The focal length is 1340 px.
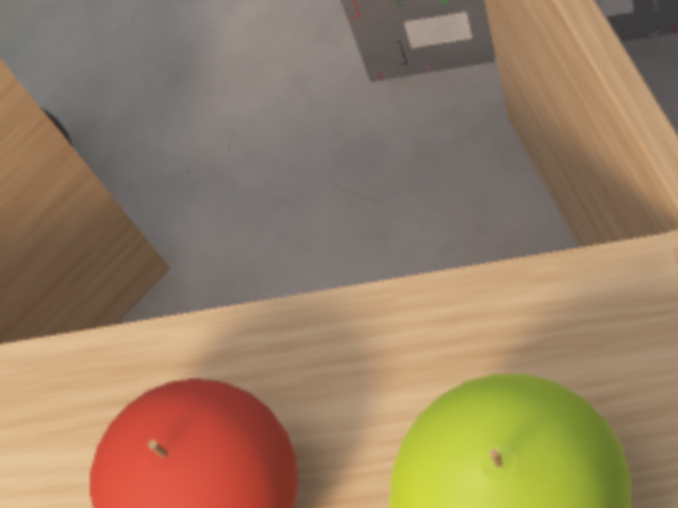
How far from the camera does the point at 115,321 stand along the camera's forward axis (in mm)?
766

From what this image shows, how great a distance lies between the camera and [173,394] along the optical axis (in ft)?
1.370

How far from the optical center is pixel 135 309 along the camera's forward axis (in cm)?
77.4

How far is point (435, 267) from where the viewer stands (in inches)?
29.31
